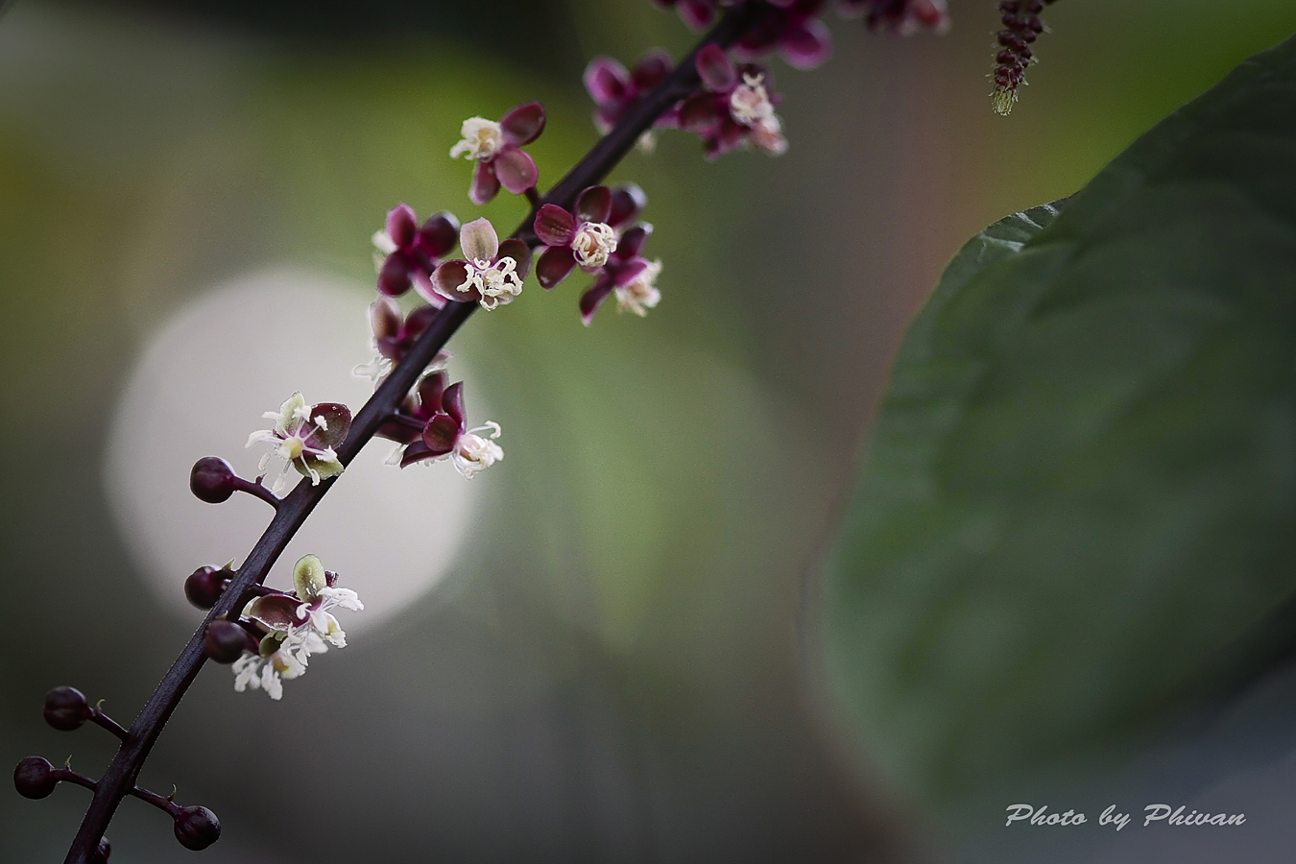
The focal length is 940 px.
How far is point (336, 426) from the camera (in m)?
0.07
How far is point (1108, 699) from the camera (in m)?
0.05
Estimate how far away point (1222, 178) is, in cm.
5.5
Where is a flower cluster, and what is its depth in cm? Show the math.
Position in the image: (292, 629)
Edge pixels: (240, 692), (334, 573)
Apparent size = √((334 − 240)² + (692 − 573)²) = 152 px
True size ≈ 1.1 cm
Distance from the camera = focal length × true size ÷ apparent size = 940 × 1.1 ÷ 152 = 6.8 cm
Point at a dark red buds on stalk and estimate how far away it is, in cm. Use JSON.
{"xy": [223, 482], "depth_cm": 6.8}
